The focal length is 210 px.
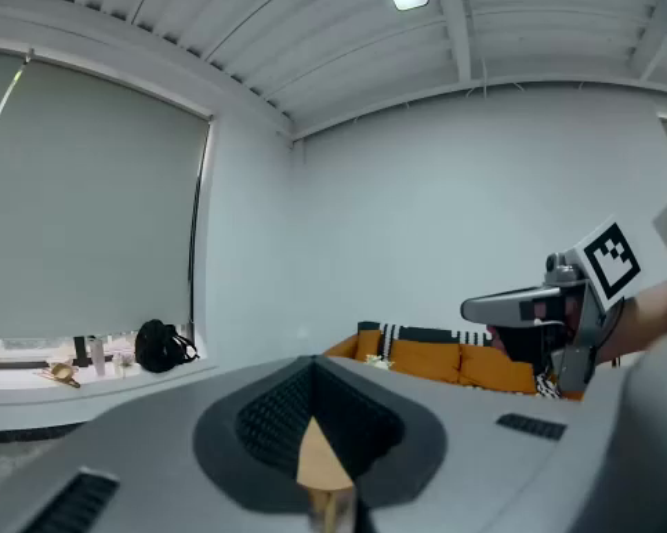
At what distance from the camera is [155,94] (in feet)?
3.326

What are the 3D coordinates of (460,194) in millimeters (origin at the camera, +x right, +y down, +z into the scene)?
(1042, -572, 1534)

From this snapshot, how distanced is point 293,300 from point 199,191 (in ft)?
4.849

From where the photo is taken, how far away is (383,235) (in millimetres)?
1842

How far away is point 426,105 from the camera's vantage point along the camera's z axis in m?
1.609

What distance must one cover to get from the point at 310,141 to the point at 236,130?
0.909 meters

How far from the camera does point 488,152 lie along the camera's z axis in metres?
1.401

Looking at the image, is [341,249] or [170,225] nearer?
[170,225]

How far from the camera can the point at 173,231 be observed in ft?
4.537

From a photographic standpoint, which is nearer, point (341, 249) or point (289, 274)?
point (341, 249)

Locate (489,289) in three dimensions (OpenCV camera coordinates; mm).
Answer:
(1201, 183, 1441)

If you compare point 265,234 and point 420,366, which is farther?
point 265,234

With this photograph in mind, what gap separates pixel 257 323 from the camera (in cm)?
190.6

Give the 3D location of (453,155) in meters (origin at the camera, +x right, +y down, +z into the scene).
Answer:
(1.038, -0.920, 1.537)

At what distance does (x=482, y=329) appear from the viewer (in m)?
1.434

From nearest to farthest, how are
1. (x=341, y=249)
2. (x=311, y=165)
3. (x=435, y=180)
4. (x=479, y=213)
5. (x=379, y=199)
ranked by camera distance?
(x=479, y=213) → (x=435, y=180) → (x=379, y=199) → (x=341, y=249) → (x=311, y=165)

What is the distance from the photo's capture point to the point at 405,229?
1754 mm

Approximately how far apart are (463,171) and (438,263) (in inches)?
30.77

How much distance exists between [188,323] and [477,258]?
2420 millimetres

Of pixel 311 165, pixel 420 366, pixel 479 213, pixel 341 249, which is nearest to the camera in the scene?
pixel 420 366

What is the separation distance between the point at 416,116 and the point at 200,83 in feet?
6.423

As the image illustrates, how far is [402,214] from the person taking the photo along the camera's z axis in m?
1.763

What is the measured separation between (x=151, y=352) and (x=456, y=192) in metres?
2.546
